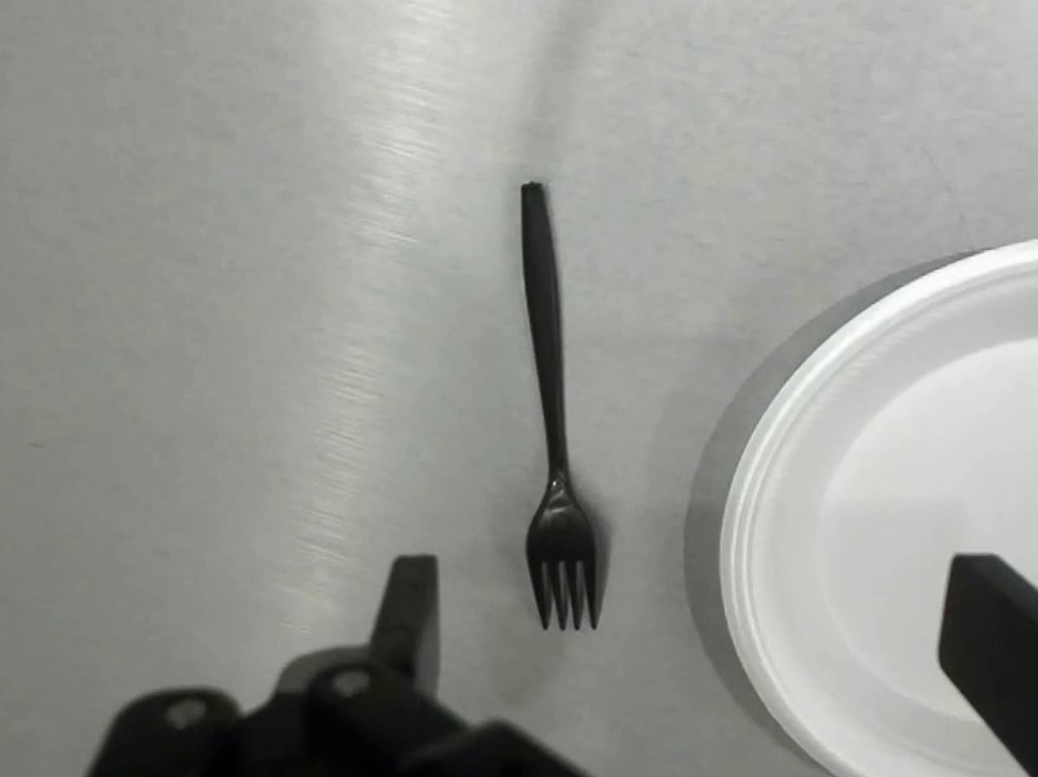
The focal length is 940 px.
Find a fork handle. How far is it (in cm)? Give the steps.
Position in the image: (533, 196)
Opposite edges: (532, 182), (557, 479)
Span in pixels = √((557 - 532)² + (479 - 182)²) = 298 px
True span ≈ 11.0 cm
Distance = focal length · true span / span in pixels = 940 · 11.0 / 298 = 34.7 cm
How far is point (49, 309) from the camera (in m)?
0.381
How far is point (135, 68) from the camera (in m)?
0.345
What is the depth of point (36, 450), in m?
0.404
